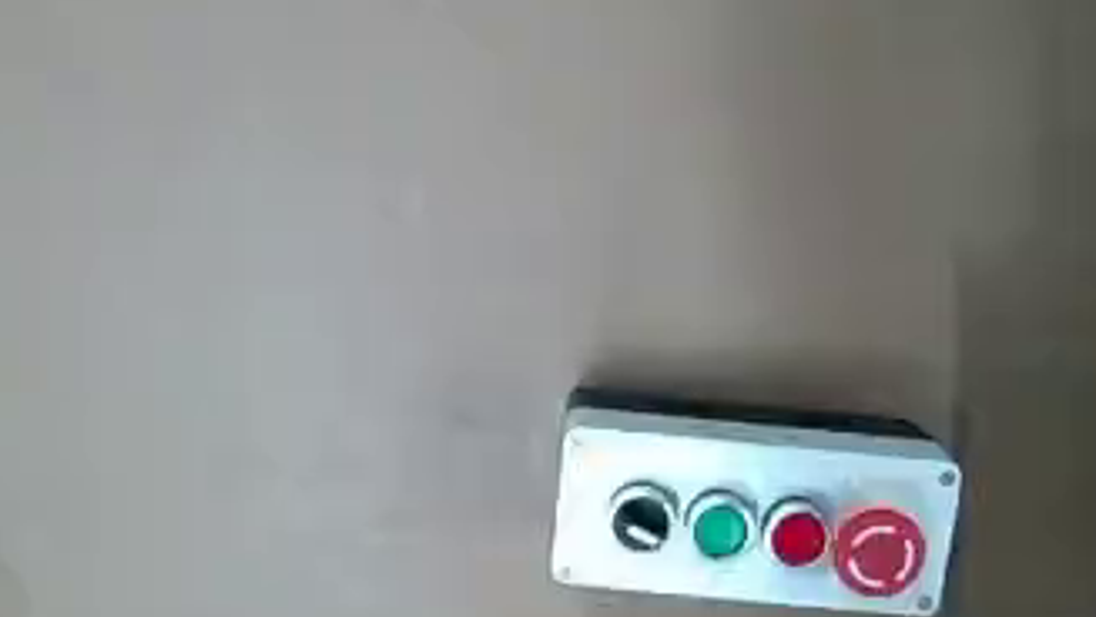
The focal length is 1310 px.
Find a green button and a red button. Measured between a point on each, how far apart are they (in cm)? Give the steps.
Green button: pixel (722, 531), depth ≈ 54.7 cm
Red button: pixel (876, 541), depth ≈ 54.1 cm
Gap across the image ≈ 6.4 cm
Depth gap = 54.7 - 54.1 = 0.6 cm
Distance = √(gap across the image² + depth gap²) = √(6.4² + 0.6²) = 6.4 cm
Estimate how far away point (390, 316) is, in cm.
60.5
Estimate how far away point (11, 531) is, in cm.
62.8
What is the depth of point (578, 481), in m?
0.55
